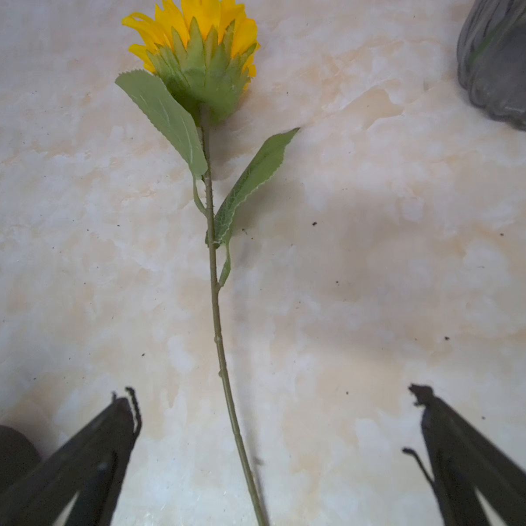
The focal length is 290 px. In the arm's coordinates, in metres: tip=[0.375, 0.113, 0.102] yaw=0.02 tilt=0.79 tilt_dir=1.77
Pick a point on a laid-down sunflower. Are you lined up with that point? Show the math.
Laid-down sunflower: pixel (200, 46)
Where the gripper would land, going straight down: (304, 389)
Error right in the picture ≈ -0.049 m
Error up in the picture ≈ 0.178 m
Picture right, in the arm's axes = (cos(yaw), sin(yaw)) = (cos(0.02), sin(0.02)) = (1.000, 0.020)
Picture up, in the arm's axes = (-sin(yaw), cos(yaw)) = (-0.020, 1.000)
Move = error right × picture right + error up × picture up = -0.049 × (1.000, 0.020) + 0.178 × (-0.020, 1.000) = (-0.053, 0.177) m
Target = tip + move = (0.375, 0.113) + (-0.053, 0.177) = (0.322, 0.290) m
Length of the move = √((-0.053)² + 0.177²) = 0.185 m
Lined up (within 0.02 m)? 0.185 ≥ 0.02, so no
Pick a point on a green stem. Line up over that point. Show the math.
Green stem: pixel (205, 110)
Where the gripper would land, going straight down: (304, 389)
Error right in the picture ≈ -0.060 m
Error up in the picture ≈ 0.165 m
Picture right, in the arm's axes = (cos(yaw), sin(yaw)) = (cos(0.02), sin(0.02)) = (1.000, 0.020)
Picture up, in the arm's axes = (-sin(yaw), cos(yaw)) = (-0.020, 1.000)
Move = error right × picture right + error up × picture up = -0.060 × (1.000, 0.020) + 0.165 × (-0.020, 1.000) = (-0.063, 0.164) m
Target = tip + move = (0.375, 0.113) + (-0.063, 0.164) = (0.312, 0.277) m
Length of the move = √((-0.063)² + 0.164²) = 0.176 m
Lined up before the move (within 0.02 m)? 0.176 ≥ 0.02, so no
